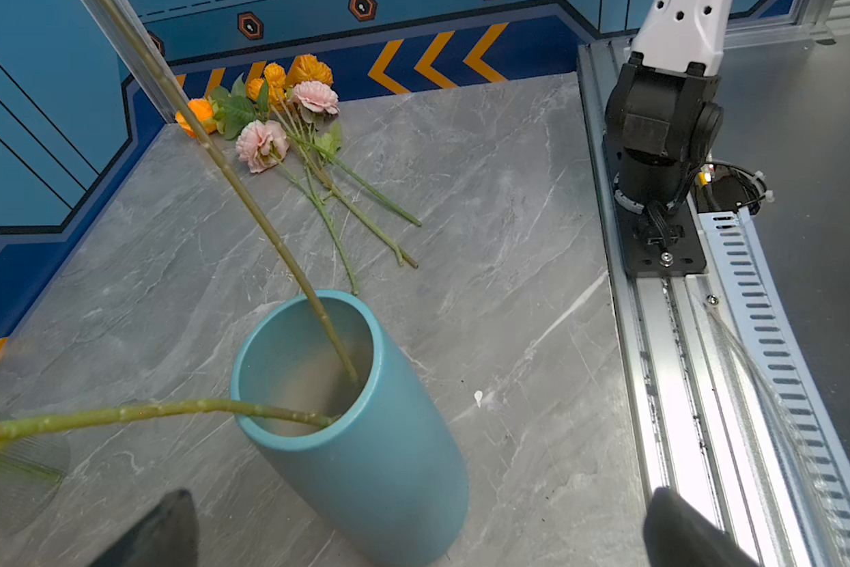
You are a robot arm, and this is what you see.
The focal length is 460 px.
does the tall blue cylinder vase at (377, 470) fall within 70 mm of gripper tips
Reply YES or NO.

NO

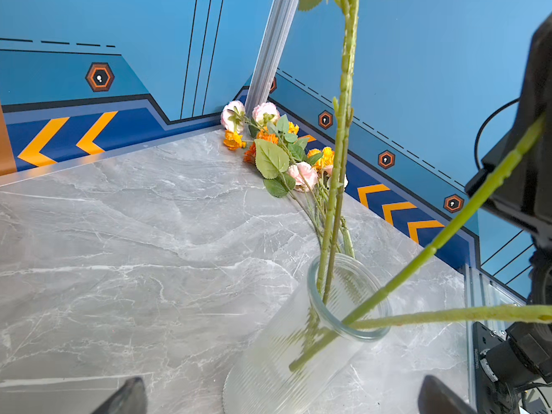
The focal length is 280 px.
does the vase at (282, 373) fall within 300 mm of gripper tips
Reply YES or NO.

YES

